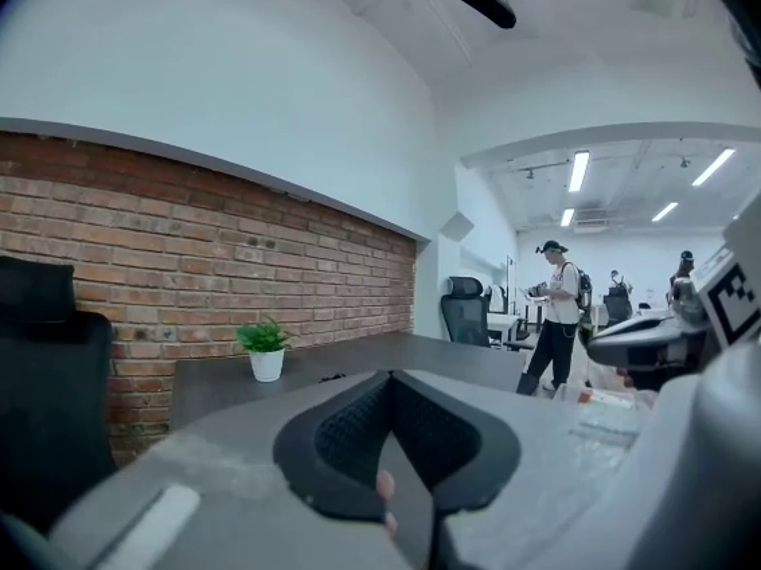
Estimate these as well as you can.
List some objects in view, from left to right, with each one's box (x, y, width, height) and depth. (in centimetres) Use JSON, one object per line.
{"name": "potted green plant", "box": [237, 320, 53, 62], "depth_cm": 49.1}
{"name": "black office chair", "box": [441, 277, 94, 74], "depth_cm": 139.3}
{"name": "black office chair", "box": [507, 319, 23, 29], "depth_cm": 240.1}

